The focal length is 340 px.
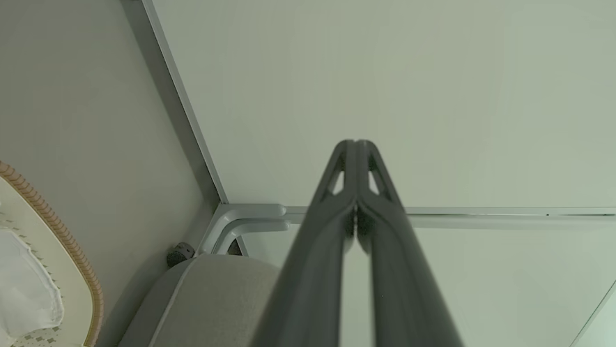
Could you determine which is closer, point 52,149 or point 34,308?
point 34,308

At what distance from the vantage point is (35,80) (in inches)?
20.64

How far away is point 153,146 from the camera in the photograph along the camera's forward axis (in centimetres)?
79.7

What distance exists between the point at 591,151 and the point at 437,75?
1.284ft

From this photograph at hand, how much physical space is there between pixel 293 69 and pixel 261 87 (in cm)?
8.3

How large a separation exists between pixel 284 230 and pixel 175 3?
64.3 centimetres

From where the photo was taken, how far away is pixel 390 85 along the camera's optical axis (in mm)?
664

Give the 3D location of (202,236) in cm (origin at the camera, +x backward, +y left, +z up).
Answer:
(-102.3, 29.3, -17.3)

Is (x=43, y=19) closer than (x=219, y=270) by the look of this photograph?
Yes

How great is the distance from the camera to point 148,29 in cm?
75.0

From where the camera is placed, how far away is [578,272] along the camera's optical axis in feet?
3.055

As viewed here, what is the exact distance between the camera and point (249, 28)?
634mm

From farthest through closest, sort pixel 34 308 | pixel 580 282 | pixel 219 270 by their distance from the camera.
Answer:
pixel 580 282, pixel 219 270, pixel 34 308

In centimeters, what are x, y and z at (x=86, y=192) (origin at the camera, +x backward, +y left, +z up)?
(-63.2, 38.2, -3.1)

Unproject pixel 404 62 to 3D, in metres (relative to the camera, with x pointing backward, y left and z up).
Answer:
(-0.624, -0.187, 0.214)

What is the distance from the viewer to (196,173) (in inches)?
38.33

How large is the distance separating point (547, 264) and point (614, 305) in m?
0.338

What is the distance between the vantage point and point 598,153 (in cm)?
66.8

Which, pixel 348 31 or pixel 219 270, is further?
pixel 219 270

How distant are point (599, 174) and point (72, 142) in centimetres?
106.4

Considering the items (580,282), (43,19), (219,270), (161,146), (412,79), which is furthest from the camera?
(580,282)

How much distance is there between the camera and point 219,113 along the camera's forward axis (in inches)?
30.84

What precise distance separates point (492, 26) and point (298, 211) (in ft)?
2.141
